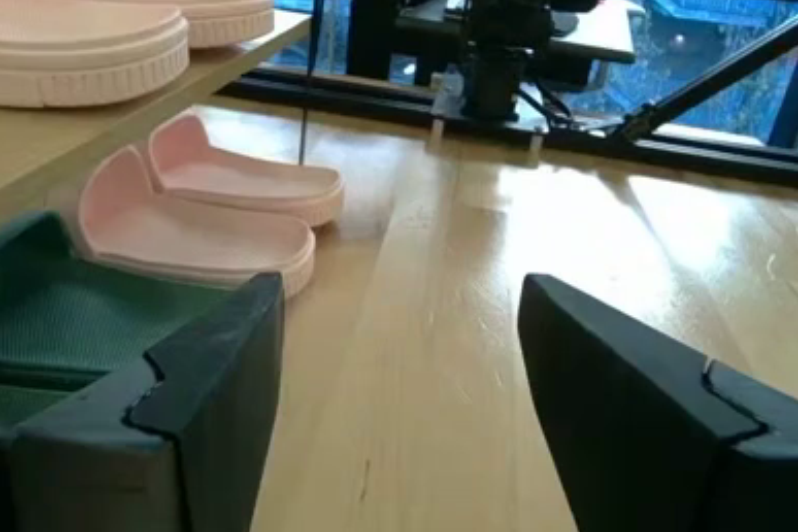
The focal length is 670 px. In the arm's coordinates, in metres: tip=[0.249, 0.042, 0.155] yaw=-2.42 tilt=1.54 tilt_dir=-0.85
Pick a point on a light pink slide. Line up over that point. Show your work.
Light pink slide: pixel (17, 44)
Going straight down, the gripper lands: below the image
Offset right in the image ≈ -0.131 m
Offset up in the image ≈ 0.147 m
Image right, in the arm's axes = (cos(yaw), sin(yaw)) = (cos(-2.42), sin(-2.42)) = (-0.751, -0.661)
Image up, in the arm's axes = (-sin(yaw), cos(yaw)) = (0.661, -0.751)
Move = offset right * image right + offset up * image up = -0.131 * (-0.751, -0.661) + 0.147 * (0.661, -0.751) = (0.196, -0.024) m
Target = tip + move = (0.249, 0.042) + (0.196, -0.024) = (0.445, 0.018) m
Distance to move = sqrt(0.196^2 + (-0.024)^2) = 0.197 m
Lined up before moving (within 0.02 m)? 0.197 >= 0.02, so no
